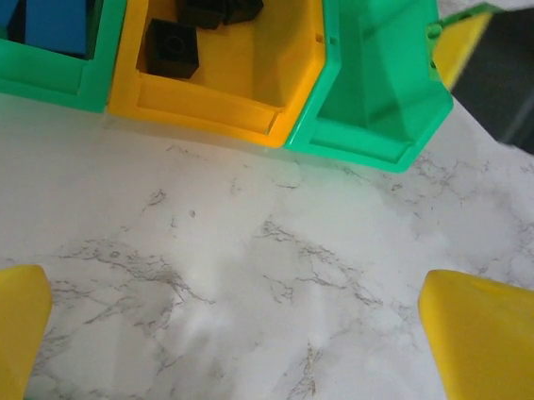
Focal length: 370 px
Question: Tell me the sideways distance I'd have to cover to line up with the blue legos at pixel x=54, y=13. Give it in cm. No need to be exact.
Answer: left 11

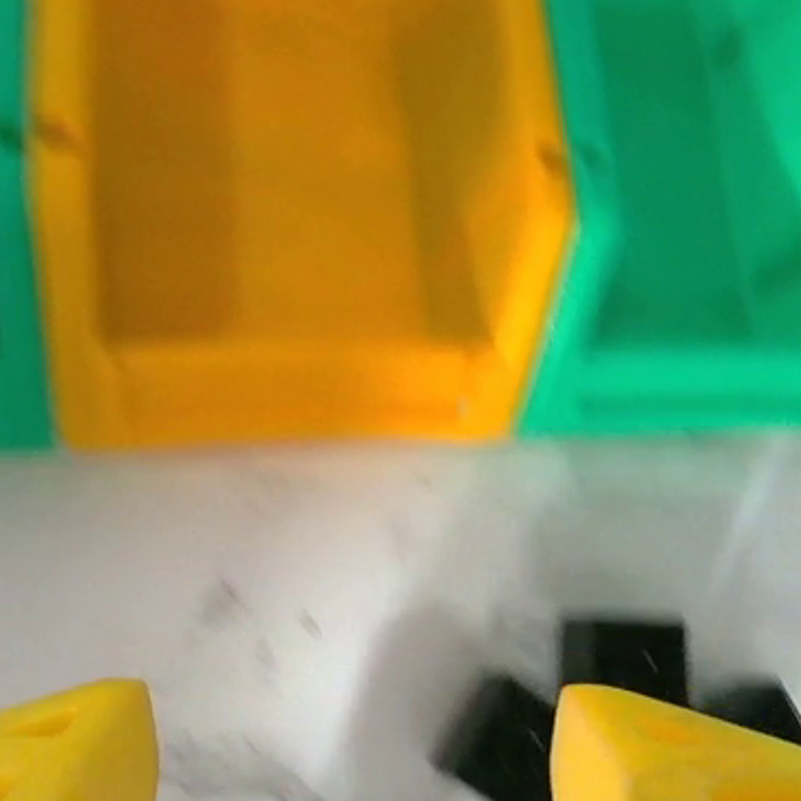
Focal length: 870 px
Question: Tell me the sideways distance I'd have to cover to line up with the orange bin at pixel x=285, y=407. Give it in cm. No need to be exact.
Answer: left 2

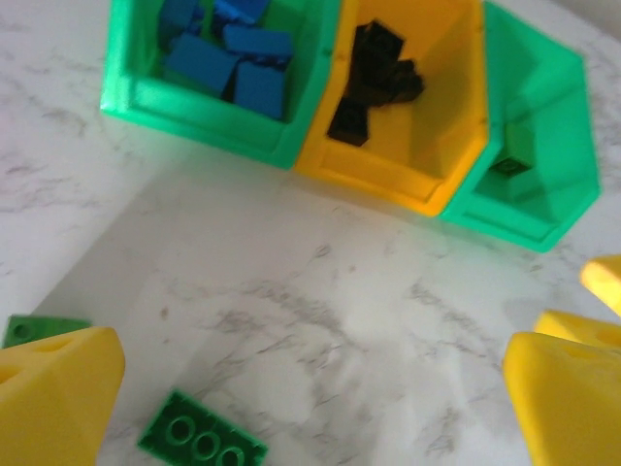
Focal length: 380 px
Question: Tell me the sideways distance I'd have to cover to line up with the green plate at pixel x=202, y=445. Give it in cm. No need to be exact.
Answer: left 6

